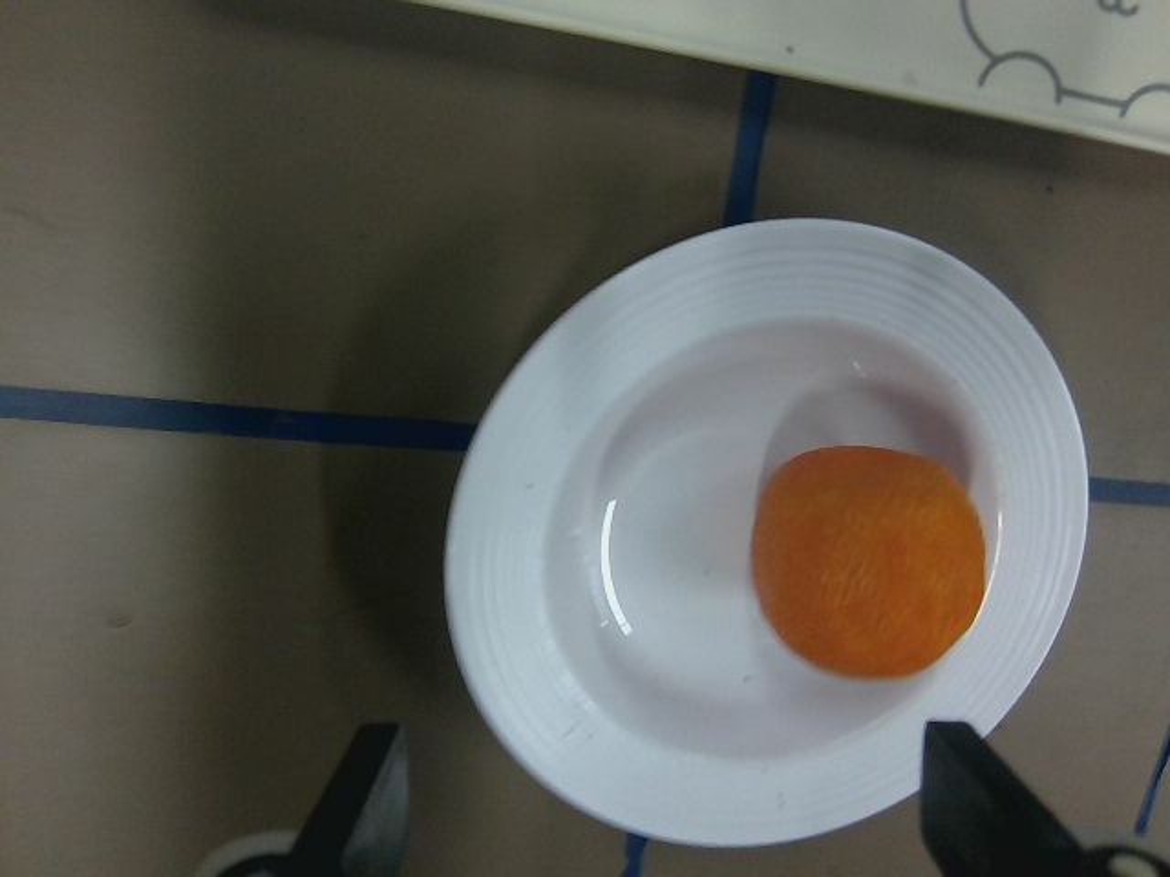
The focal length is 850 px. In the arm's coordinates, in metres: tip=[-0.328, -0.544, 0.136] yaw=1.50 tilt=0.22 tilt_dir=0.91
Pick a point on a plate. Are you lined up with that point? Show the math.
Plate: pixel (624, 665)
Where the gripper would land: (563, 539)
Gap right in the image ≈ 0.021 m
Gap up in the image ≈ -0.053 m
Image right, in the arm's axes = (cos(yaw), sin(yaw)) = (cos(1.50), sin(1.50)) = (0.071, 0.997)
Image up, in the arm's axes = (-sin(yaw), cos(yaw)) = (-0.997, 0.071)
Move = gap right × image right + gap up × image up = 0.021 × (0.071, 0.997) + (-0.053) × (-0.997, 0.071) = (0.054, 0.017) m
Target = tip + move = (-0.328, -0.544) + (0.054, 0.017) = (-0.274, -0.527) m
Distance to move = √(0.054² + 0.017²) = 0.057 m
Lined up (within 0.02 m)? 0.057 ≥ 0.02, so no
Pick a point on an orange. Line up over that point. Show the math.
Orange: pixel (867, 538)
Where the gripper would land: (563, 539)
Gap right in the image ≈ 0.082 m
Gap up in the image ≈ 0.007 m
Image right, in the arm's axes = (cos(yaw), sin(yaw)) = (cos(1.50), sin(1.50)) = (0.071, 0.997)
Image up, in the arm's axes = (-sin(yaw), cos(yaw)) = (-0.997, 0.071)
Move = gap right × image right + gap up × image up = 0.082 × (0.071, 0.997) + 0.007 × (-0.997, 0.071) = (-0.001, 0.082) m
Target = tip + move = (-0.328, -0.544) + (-0.001, 0.082) = (-0.329, -0.462) m
Distance to move = √((-0.001)² + 0.082²) = 0.082 m
Lined up to begin with (within 0.02 m)? 0.082 ≥ 0.02, so no
